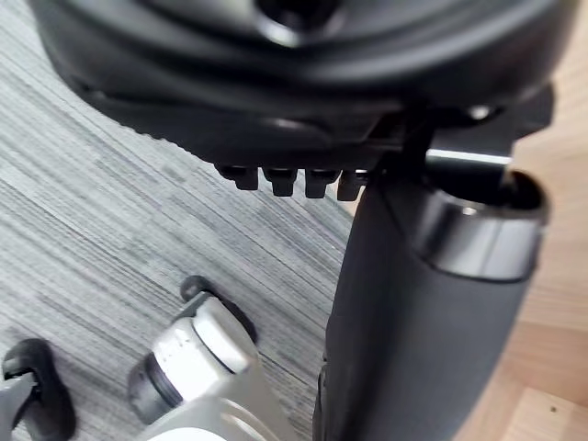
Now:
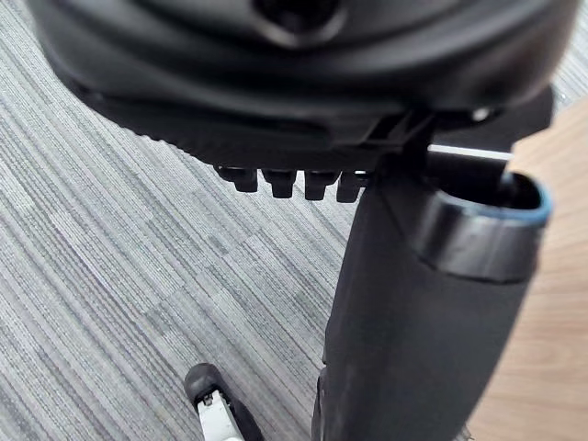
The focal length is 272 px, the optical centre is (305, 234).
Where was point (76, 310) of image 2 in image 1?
[58, 255]
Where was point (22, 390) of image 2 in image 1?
[37, 328]
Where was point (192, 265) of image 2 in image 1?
[153, 197]
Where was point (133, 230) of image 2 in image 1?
[86, 174]
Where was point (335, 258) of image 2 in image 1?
hidden
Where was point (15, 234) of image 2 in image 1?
out of view
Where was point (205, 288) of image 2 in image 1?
[172, 218]
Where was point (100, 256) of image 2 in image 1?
[62, 204]
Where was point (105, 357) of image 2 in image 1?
[100, 290]
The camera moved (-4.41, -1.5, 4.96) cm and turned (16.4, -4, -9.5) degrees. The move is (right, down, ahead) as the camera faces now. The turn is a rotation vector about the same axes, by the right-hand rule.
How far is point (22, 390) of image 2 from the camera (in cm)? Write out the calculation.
Same point in image 1: (37, 328)
Lens distortion: too large to triangulate
Depth ≈ 40.6 cm
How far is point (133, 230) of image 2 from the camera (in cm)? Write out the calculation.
Same point in image 1: (86, 174)
Lens distortion: small
With the camera's turn undone = (86, 174) rotated by (-16.4, 4, 9.5) degrees = (128, 223)
Shift in y = 223 - 230 = -7 px, too small to triangulate
Depth ≈ 50.7 cm
